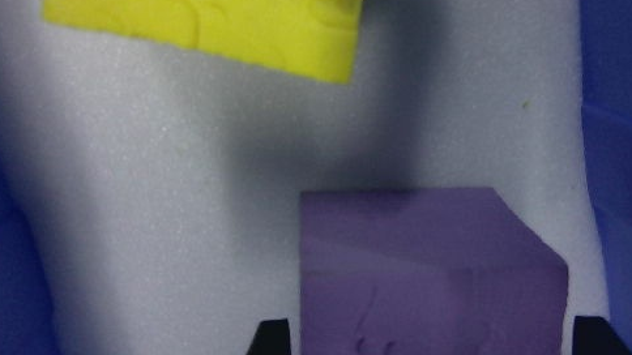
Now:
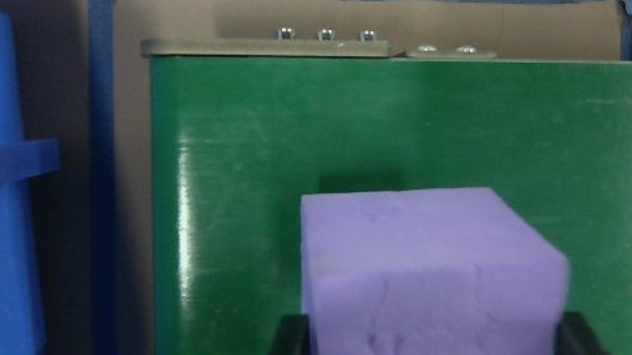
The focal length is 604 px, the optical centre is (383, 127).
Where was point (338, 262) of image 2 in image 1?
moved
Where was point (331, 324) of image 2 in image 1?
moved
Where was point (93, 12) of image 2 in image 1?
out of view
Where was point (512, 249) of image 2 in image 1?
moved
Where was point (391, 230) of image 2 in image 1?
moved
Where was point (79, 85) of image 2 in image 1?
out of view
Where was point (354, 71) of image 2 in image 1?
out of view
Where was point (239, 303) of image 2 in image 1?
out of view
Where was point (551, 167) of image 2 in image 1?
out of view
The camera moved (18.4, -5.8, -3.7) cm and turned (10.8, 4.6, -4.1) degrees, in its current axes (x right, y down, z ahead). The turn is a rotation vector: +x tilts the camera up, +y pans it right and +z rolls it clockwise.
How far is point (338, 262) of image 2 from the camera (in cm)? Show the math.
Match in image 1: it moved, so can't triangulate
Depth ≈ 13.4 cm
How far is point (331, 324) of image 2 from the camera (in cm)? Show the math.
Match in image 1: it moved, so can't triangulate
Depth ≈ 13.1 cm
